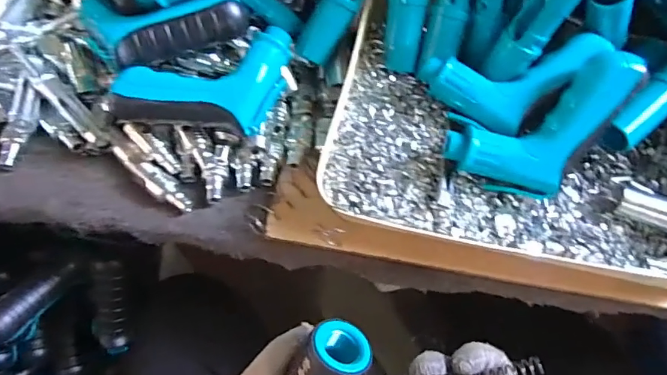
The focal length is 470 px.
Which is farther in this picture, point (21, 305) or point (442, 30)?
point (21, 305)

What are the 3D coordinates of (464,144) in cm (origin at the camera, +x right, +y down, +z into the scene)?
(9.3, -3.1, 33.0)

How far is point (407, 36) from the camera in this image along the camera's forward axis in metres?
0.382

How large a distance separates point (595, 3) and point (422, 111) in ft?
0.473

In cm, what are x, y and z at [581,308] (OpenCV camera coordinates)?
(20.5, 10.0, 37.6)

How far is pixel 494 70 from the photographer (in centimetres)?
36.3

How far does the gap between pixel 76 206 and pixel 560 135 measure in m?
0.375

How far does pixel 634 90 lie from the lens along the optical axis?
1.024 feet

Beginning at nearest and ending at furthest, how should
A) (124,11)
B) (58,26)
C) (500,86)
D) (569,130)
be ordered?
(569,130) < (500,86) < (124,11) < (58,26)

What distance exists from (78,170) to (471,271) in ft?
1.125

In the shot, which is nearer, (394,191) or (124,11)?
(394,191)

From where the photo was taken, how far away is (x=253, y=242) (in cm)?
39.2

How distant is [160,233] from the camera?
396 mm

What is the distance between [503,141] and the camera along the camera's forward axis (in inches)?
12.86

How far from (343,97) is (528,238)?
7.06 inches

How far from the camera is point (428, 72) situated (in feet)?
1.173

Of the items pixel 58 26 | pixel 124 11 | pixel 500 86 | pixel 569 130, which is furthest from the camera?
pixel 58 26

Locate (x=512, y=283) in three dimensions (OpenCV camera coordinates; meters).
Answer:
(0.147, 0.079, 0.377)

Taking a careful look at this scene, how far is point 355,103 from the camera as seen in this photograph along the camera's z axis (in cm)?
37.5

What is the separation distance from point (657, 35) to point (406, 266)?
11.54 inches

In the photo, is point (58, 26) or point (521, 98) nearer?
point (521, 98)

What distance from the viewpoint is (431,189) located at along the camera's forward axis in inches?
13.59

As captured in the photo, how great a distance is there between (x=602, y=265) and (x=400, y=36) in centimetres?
23.3
